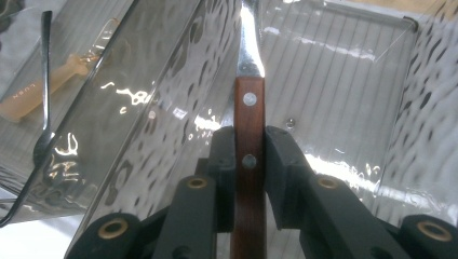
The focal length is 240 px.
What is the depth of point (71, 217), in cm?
18.8
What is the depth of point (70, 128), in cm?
12.9
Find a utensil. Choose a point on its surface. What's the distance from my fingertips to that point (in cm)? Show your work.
Where the fingertips would meet: at (247, 147), depth ≈ 11.2 cm
Utensil: at (248, 234), depth ≈ 8.7 cm
Forward = object depth − fingertip depth = 8.7 − 11.2 = -2.5 cm
Right of the fingertips ≈ -0.1 cm
Down from the fingertips ≈ 3.1 cm
Distance = √(forward² + right² + down²) = √((-2.5)² + (-0.1)² + 3.1²) = 4.0 cm
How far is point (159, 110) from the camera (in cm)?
13.5
